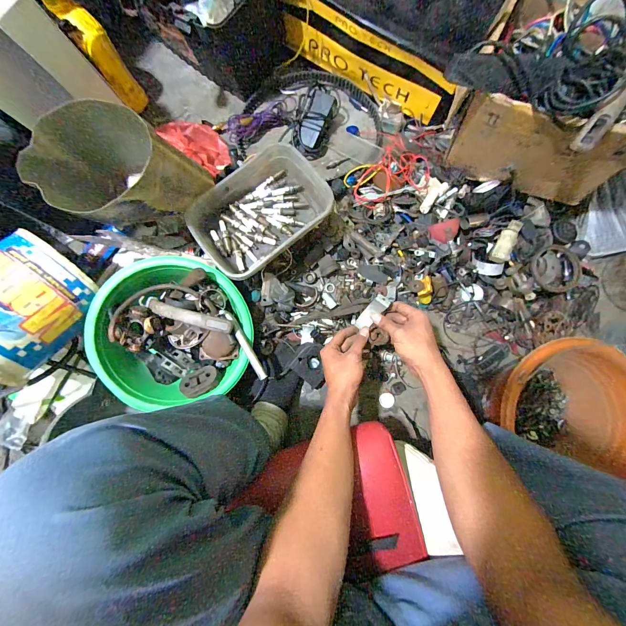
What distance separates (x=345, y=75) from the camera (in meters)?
0.68

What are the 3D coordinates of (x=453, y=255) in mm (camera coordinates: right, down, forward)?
(274, -113, 593)

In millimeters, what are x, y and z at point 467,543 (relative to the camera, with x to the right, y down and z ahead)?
(170, 254, 336)

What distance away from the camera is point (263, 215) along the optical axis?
59.5 cm

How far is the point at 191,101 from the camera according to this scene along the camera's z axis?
2.253ft

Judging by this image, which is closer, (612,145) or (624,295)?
(612,145)

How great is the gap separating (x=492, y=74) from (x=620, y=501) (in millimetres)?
555

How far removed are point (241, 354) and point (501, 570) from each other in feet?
1.50

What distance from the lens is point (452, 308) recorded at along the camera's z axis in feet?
2.12

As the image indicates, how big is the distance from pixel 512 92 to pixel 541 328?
0.43m

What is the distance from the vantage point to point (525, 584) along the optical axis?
29.6 cm

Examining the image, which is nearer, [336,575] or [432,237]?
[336,575]

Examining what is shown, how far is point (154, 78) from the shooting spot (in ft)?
2.28

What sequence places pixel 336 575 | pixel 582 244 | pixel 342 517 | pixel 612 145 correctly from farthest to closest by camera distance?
pixel 582 244, pixel 612 145, pixel 342 517, pixel 336 575

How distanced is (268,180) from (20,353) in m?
0.50

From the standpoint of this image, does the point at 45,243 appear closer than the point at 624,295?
Yes

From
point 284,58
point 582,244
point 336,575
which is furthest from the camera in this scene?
point 284,58

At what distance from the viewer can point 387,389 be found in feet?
2.12

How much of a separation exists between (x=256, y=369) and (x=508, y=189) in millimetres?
577

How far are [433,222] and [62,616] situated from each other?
69.2 centimetres

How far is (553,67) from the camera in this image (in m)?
0.40

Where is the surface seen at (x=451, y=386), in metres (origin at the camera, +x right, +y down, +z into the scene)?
(0.193, 0.102, 0.424)

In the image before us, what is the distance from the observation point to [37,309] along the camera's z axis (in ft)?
1.50
